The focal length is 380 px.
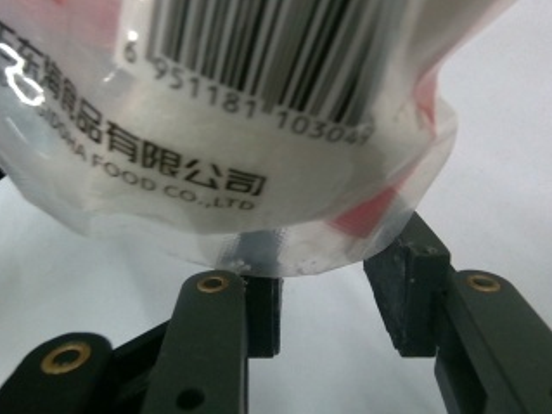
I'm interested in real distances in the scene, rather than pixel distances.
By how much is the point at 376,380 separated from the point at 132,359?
0.277 feet

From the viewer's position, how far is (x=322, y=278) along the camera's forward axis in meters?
0.15

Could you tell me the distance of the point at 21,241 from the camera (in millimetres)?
278

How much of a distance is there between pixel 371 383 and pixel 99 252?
178 millimetres

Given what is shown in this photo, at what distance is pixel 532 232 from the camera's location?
12.7 centimetres

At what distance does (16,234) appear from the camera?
0.29 m

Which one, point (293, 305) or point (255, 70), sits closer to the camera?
point (255, 70)

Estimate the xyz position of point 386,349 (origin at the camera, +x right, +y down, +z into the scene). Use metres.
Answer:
(0.038, 0.048, 0.126)

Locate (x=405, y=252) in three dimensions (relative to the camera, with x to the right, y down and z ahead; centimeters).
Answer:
(2.7, 0.9, 7.6)

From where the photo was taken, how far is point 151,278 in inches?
7.77

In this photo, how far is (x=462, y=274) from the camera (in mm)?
72

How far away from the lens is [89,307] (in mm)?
205

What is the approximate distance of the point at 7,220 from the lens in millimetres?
307

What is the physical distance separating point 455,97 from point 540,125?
0.141 feet

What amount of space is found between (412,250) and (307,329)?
80 millimetres

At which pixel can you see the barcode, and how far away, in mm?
(274, 54), 42 mm

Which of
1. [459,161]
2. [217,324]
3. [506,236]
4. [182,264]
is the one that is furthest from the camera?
[182,264]

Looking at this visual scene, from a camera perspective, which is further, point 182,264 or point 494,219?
point 182,264
